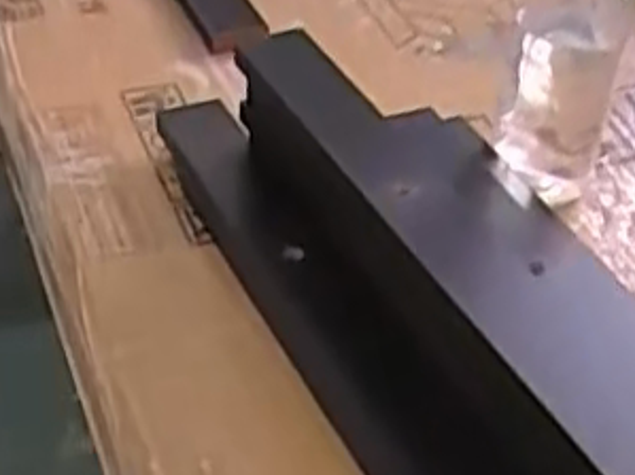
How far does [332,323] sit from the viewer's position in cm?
53.7

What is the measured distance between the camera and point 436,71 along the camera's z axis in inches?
27.54

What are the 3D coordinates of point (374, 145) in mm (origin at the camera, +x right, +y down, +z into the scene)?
(26, -41, 554)

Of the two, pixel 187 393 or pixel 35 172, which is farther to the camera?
pixel 35 172

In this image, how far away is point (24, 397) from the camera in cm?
126.3

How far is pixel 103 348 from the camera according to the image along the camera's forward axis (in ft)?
1.689

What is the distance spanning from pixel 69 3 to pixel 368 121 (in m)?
0.177

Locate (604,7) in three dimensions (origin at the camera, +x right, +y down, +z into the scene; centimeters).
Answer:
(13.6, -10.9, 58.0)

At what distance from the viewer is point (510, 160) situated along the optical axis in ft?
2.001

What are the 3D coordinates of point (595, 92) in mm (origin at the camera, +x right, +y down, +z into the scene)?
(130, -68, 573)

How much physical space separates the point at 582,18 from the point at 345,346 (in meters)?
0.196

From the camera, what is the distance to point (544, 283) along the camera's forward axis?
0.526 metres

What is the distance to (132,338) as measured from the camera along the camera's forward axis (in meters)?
0.513

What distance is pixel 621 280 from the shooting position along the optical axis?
578mm

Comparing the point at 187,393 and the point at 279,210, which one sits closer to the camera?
the point at 187,393

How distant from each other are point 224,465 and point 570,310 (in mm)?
151

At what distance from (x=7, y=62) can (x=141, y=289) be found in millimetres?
187

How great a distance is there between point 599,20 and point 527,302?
0.540 feet

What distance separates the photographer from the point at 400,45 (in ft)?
2.283

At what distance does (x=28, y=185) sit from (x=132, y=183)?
50 millimetres
